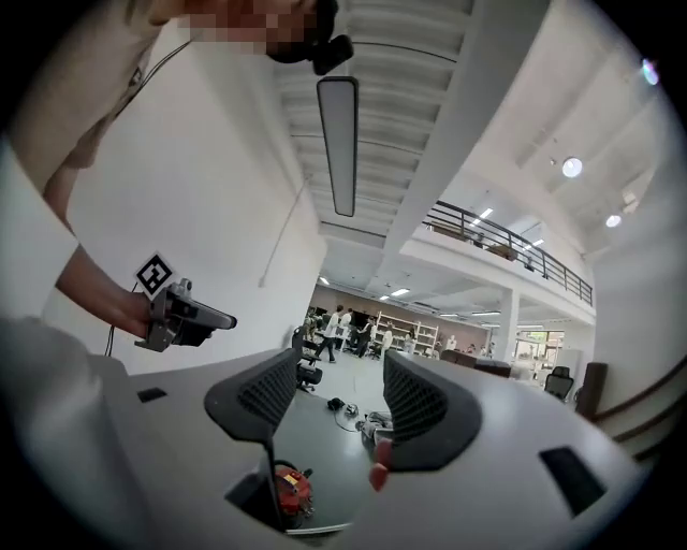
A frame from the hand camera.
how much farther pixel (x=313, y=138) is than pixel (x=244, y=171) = 0.31m
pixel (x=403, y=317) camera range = 4.97m
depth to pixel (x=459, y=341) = 4.20m
